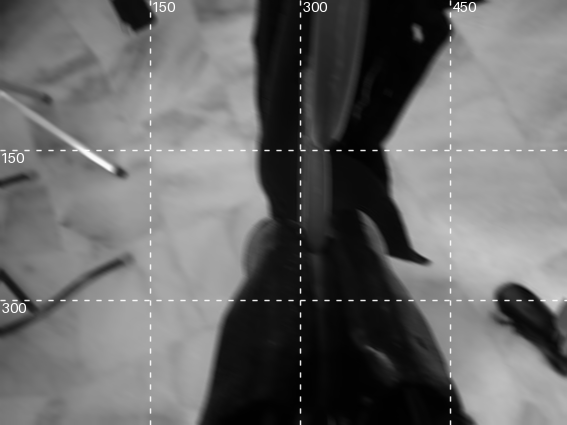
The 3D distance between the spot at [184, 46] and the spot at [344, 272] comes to 111.5 centimetres.
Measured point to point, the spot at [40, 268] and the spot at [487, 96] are 118.9 centimetres apart.
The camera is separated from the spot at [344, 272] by 6.7 centimetres.
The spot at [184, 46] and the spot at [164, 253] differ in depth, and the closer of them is the spot at [164, 253].
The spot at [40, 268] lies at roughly 92.9 centimetres from the camera.
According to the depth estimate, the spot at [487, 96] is 84.7 centimetres from the camera.
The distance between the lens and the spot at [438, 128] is 84.9 centimetres.
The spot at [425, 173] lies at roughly 82.1 centimetres from the camera.
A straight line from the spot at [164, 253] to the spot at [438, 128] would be 71.5 centimetres long.
